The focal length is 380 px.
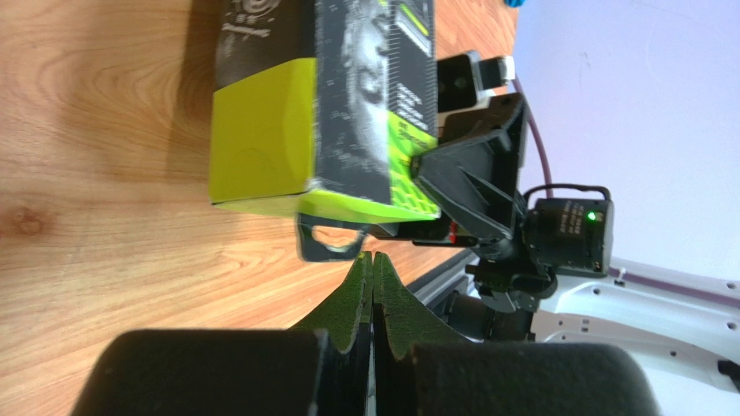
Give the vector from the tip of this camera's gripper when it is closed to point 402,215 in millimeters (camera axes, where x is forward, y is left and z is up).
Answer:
(23, -13, 17)

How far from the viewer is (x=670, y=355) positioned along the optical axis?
369 millimetres

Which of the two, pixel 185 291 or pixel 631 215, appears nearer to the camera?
pixel 185 291

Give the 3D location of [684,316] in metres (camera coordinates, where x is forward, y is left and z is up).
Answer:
(0.306, -0.256, -0.087)

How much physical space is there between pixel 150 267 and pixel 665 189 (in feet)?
2.709

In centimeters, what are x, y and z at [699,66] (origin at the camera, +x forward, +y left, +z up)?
(65.0, -56.7, 25.5)

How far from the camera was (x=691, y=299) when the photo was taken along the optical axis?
308 mm

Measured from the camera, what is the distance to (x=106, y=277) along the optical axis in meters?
0.151

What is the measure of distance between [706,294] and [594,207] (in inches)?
5.48

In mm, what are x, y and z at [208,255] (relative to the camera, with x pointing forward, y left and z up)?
(193, 86, -23)

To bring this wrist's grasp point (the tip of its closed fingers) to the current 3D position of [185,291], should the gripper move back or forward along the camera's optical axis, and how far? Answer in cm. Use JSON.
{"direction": "forward", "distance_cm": 3.5}

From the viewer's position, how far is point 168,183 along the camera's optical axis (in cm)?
16.7

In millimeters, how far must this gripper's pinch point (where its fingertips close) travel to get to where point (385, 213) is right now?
26

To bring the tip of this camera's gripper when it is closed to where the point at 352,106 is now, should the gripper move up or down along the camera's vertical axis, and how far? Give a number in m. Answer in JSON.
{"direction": "up", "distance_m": 0.058}

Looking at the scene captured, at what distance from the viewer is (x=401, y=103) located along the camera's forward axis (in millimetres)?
166

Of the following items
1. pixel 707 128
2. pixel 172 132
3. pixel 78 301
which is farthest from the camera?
pixel 707 128

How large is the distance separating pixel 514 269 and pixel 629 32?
63.0cm

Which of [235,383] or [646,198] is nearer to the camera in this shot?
[235,383]

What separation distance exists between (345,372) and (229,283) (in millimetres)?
182

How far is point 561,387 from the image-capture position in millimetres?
30

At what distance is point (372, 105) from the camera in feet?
0.484

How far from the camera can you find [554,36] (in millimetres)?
742

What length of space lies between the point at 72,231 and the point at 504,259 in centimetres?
30.0

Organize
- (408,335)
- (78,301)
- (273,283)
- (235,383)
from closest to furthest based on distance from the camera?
(235,383) < (408,335) < (78,301) < (273,283)

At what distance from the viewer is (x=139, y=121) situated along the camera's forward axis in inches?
5.97

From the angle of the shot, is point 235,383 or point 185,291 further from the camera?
point 185,291
